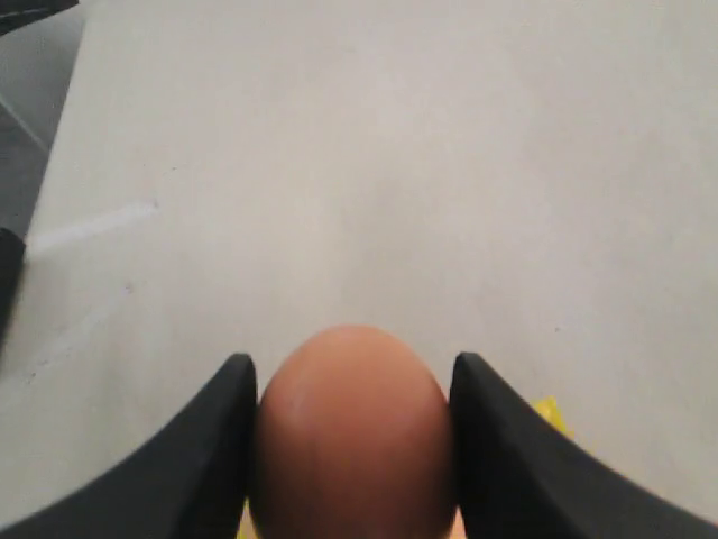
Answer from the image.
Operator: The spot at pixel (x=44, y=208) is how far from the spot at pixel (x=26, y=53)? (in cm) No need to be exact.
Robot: Approximately 40 centimeters.
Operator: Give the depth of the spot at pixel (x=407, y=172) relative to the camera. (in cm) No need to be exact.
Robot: Its depth is about 38 centimeters.
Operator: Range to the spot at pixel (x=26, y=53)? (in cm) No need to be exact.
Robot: Depth: 73 centimeters.
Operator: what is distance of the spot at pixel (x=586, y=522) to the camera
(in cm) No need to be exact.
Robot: About 6 centimeters from the camera.
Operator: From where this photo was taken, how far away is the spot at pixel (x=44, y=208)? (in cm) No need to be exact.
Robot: Depth: 45 centimeters.
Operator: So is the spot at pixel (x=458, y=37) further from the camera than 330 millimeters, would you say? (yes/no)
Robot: yes
